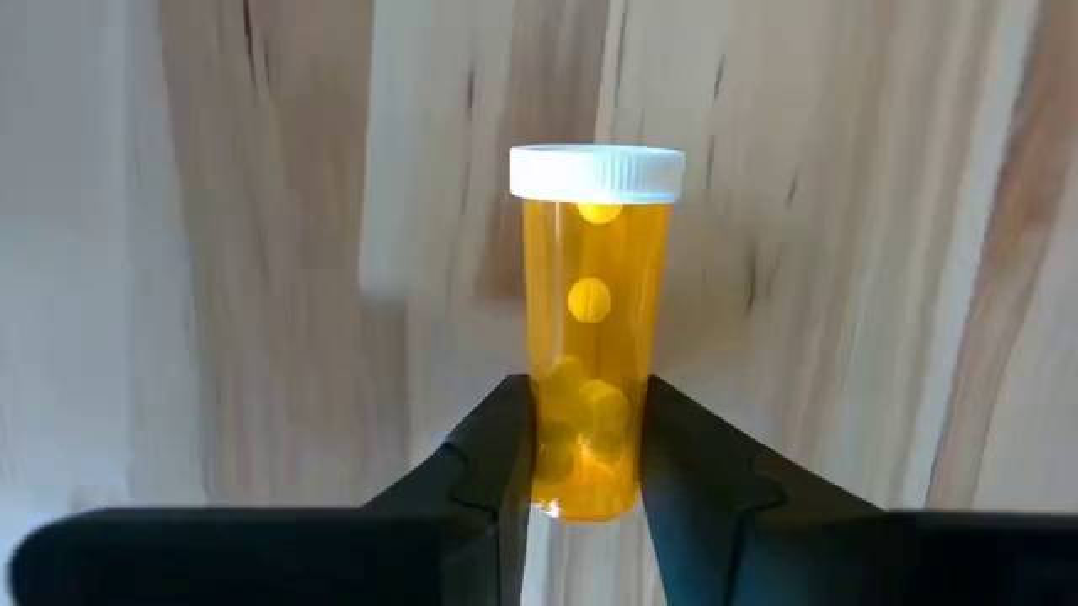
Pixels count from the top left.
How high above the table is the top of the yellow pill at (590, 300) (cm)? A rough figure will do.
Its top is 3 centimeters up.

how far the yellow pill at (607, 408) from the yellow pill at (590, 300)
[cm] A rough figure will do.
Close to 2 centimeters.

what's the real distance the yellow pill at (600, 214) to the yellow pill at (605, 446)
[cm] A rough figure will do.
They're about 4 centimeters apart.

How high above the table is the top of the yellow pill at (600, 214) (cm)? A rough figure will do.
Its top is 3 centimeters up.

